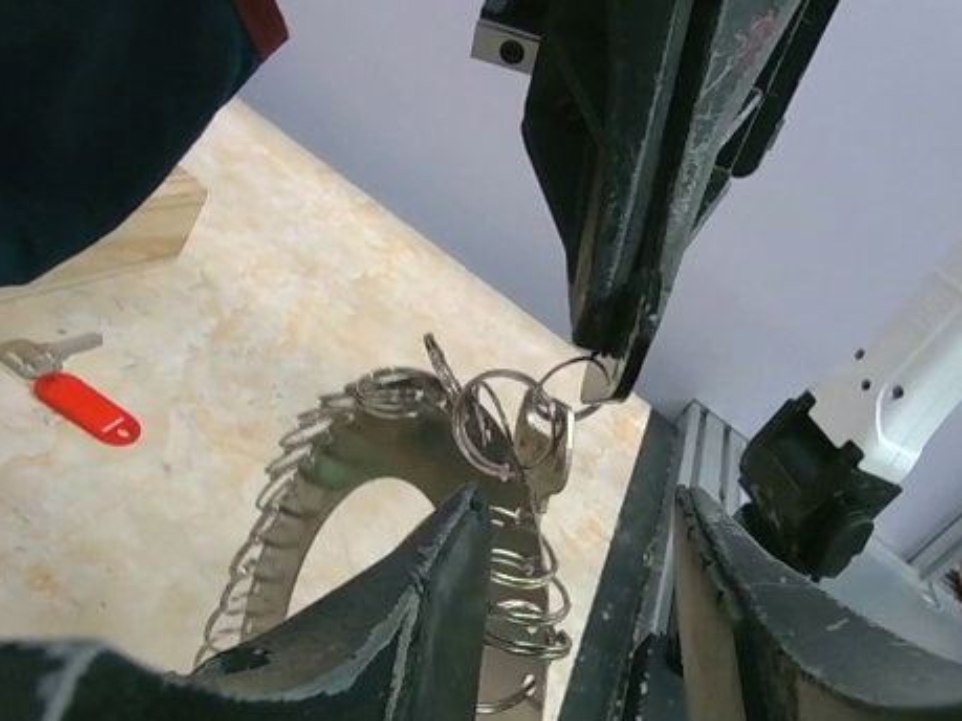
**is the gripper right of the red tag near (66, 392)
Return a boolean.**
true

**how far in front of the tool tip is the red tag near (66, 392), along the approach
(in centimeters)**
about 15.2 centimeters

